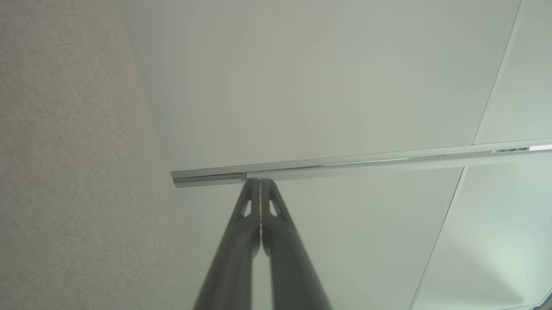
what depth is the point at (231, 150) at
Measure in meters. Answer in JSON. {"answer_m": 0.749}
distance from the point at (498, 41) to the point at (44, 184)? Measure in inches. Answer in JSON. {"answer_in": 38.5}
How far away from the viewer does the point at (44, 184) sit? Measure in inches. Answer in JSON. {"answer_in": 6.4}
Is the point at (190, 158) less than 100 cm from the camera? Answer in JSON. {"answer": true}
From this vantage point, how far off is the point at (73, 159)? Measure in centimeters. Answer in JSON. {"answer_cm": 19.7}
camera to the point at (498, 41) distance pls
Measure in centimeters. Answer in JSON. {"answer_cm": 66.1}
